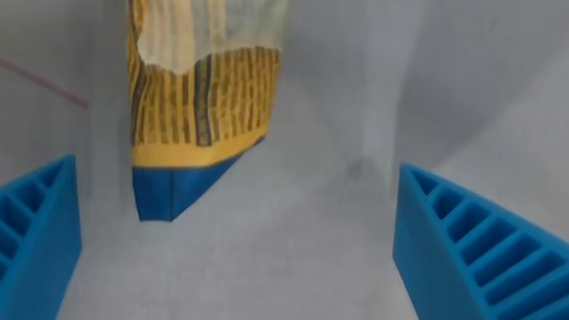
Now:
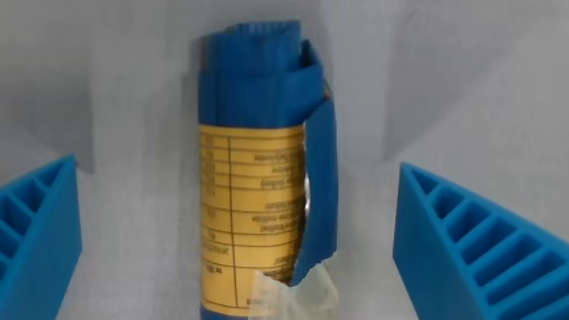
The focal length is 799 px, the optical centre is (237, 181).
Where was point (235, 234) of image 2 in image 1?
moved
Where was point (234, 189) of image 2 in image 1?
moved
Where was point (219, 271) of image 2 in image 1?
moved
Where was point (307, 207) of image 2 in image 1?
moved
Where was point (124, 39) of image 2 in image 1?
out of view
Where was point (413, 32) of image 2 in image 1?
out of view
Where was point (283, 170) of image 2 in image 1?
moved
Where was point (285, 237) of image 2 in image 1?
moved
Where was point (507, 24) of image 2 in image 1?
out of view
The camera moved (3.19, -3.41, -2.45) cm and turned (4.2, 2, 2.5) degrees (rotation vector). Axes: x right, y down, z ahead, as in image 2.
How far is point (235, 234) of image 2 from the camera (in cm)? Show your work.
Match in image 1: it moved, so can't triangulate
Depth ≈ 19.0 cm
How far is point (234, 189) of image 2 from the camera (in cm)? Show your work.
Match in image 1: it moved, so can't triangulate
Depth ≈ 18.8 cm
